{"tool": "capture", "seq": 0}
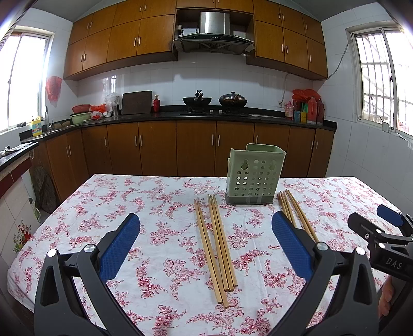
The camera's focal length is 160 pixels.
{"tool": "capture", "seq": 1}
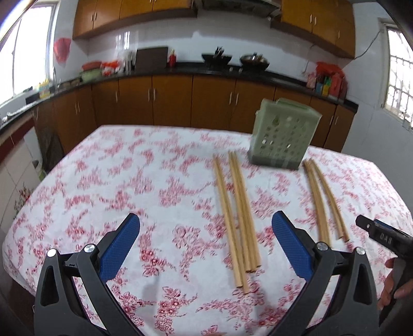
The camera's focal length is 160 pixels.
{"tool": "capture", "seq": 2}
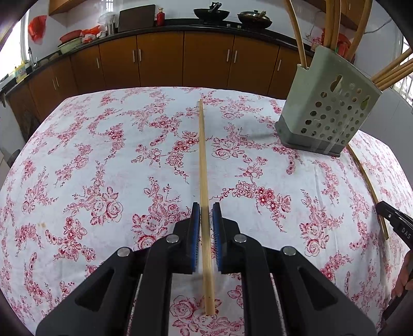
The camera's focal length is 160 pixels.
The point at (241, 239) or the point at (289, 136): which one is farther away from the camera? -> point at (289, 136)
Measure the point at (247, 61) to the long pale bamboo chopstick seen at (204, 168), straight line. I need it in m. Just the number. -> 1.26
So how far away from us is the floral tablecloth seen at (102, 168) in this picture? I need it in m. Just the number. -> 0.15
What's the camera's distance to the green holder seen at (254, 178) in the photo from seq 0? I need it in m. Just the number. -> 0.36
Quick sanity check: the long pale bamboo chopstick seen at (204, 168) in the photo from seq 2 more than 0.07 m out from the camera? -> yes
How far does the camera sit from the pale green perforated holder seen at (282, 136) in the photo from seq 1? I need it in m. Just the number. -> 0.29
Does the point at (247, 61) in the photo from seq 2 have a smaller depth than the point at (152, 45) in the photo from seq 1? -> yes
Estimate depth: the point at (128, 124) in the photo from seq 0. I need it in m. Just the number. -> 1.39
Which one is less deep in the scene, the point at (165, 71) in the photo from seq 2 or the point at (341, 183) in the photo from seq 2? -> point at (341, 183) in the photo from seq 2
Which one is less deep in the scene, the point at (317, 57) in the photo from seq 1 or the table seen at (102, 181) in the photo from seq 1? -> table seen at (102, 181) in the photo from seq 1
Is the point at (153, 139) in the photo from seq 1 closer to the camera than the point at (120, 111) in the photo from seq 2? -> no
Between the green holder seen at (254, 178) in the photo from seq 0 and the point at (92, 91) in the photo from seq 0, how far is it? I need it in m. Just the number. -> 2.51
